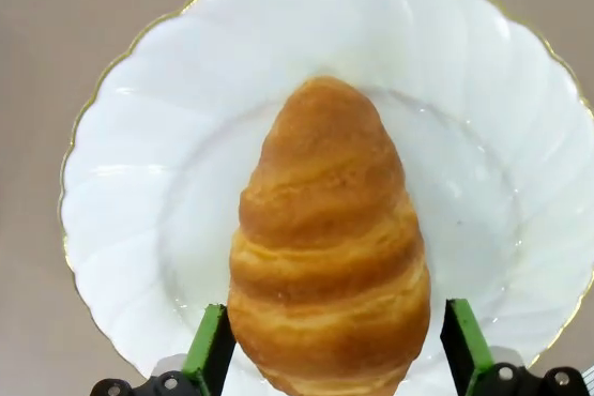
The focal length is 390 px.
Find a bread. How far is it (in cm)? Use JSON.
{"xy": [328, 302], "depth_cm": 10.2}
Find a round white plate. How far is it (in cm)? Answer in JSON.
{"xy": [489, 122], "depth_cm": 11.1}
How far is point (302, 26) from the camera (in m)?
0.10
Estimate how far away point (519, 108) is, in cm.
10.7
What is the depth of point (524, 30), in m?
0.09
